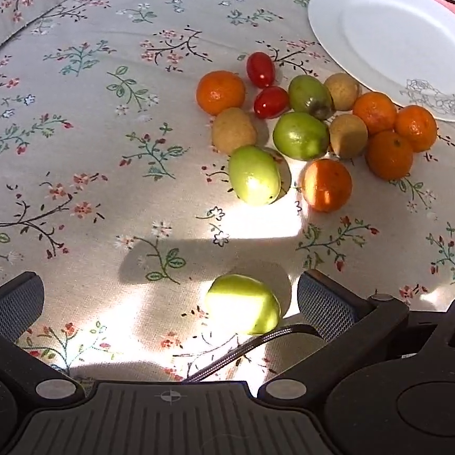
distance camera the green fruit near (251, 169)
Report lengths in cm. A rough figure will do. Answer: 21 centimeters.
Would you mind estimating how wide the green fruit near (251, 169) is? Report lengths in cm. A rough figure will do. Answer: 3 centimeters.
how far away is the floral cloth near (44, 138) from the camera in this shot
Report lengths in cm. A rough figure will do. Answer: 24 centimeters.
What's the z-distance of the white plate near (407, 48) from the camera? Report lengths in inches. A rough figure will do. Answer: 12 inches.
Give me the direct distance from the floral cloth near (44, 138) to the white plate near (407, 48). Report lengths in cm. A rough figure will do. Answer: 32 centimeters.
